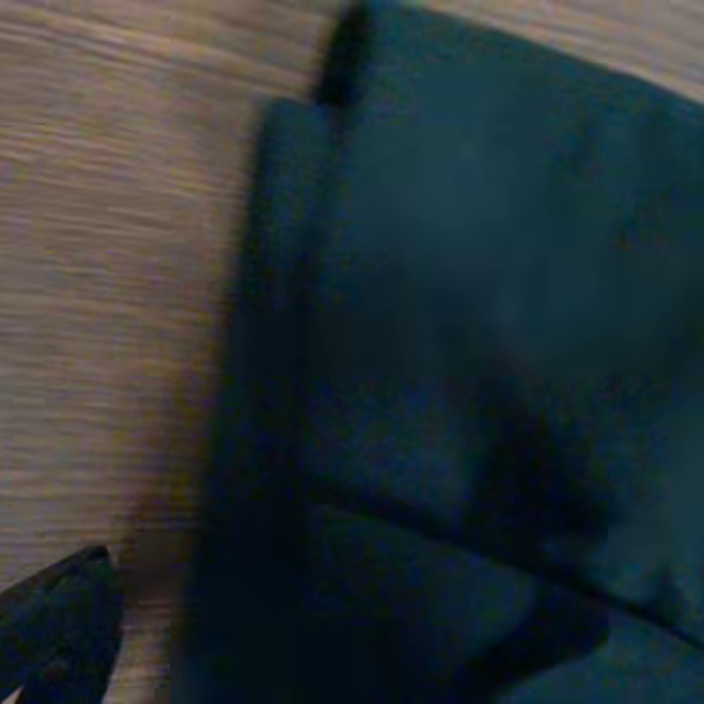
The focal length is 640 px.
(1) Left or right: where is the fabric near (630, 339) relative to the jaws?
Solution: Hmm, right.
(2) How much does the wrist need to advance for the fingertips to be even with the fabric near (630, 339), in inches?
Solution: 2.0 inches along the approach axis.
